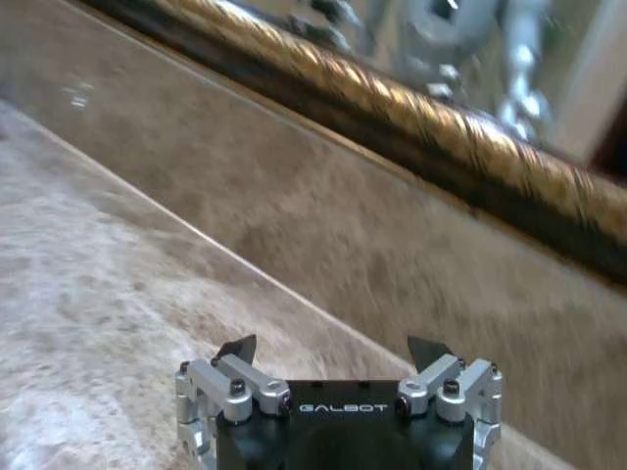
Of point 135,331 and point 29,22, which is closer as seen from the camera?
point 135,331

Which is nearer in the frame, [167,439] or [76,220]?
[167,439]

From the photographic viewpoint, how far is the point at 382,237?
0.289 metres

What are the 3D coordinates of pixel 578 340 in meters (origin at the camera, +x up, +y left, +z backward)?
(-0.060, -0.211, -0.254)

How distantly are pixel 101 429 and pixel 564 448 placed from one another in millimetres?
360

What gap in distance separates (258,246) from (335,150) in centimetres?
11.3

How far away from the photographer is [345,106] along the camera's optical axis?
0.265 m

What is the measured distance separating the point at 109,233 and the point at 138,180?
79 millimetres

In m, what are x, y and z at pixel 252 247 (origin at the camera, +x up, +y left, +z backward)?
(-0.005, 0.068, -0.338)

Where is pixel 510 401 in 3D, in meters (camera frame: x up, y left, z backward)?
(-0.108, -0.175, -0.284)

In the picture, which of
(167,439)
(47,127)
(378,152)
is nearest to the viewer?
(167,439)

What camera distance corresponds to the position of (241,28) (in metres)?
0.273

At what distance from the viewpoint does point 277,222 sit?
12.65 inches

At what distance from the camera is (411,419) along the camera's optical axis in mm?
117

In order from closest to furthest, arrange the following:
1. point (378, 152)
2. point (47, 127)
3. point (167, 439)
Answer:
point (167, 439) < point (378, 152) < point (47, 127)

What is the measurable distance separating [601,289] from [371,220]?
0.588 ft

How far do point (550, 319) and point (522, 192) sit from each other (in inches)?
3.42

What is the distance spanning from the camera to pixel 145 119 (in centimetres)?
34.7

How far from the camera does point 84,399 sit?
0.194 m

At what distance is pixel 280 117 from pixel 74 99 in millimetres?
267

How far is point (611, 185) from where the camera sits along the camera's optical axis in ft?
0.728

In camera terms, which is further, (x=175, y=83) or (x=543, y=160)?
(x=175, y=83)

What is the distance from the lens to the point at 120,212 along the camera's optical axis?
33.6cm
